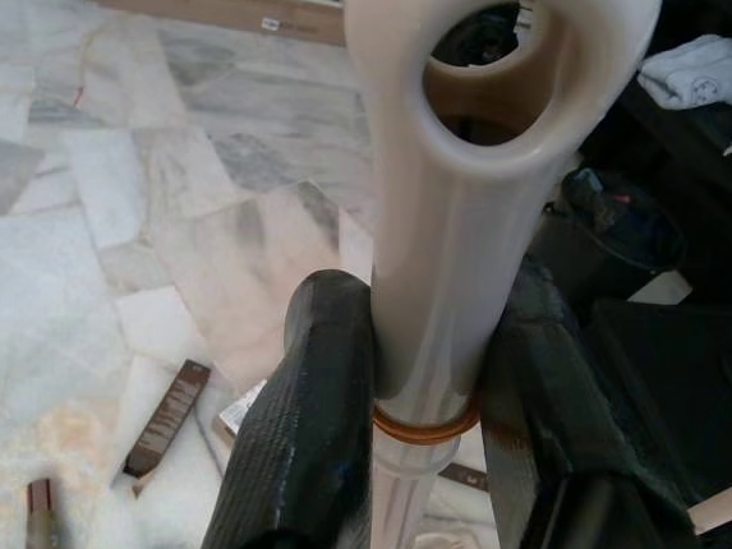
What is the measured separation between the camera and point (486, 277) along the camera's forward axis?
0.220 feet

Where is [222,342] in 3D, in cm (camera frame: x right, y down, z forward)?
(-24.8, 11.9, 91.0)

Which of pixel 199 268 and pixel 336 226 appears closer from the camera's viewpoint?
pixel 199 268

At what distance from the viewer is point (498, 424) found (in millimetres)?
75

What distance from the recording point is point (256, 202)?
114.5 centimetres

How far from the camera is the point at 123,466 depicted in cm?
72.0

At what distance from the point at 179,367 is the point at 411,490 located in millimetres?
817

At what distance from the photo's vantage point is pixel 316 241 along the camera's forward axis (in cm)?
112.2

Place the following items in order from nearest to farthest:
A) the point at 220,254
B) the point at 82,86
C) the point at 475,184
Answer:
the point at 475,184 < the point at 220,254 < the point at 82,86

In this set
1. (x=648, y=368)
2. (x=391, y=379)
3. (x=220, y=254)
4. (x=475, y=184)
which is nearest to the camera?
(x=475, y=184)

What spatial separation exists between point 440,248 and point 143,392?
33.81 inches

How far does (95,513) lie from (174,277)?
16.20 inches

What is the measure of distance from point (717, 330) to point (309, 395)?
1.16 metres

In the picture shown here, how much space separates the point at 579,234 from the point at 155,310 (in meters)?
0.80

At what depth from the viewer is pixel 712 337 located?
96.4 cm

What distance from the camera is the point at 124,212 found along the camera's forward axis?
1027 millimetres

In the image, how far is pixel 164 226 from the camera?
103.4 cm

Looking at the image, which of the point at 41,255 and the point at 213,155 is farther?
the point at 213,155

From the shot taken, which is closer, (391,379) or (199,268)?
(391,379)

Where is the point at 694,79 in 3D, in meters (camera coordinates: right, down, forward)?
(0.691, -0.410, 1.057)

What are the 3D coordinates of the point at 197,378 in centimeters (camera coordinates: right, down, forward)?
(-26.2, 16.3, 81.5)

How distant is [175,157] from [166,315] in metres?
0.42

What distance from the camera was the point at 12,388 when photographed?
0.78m
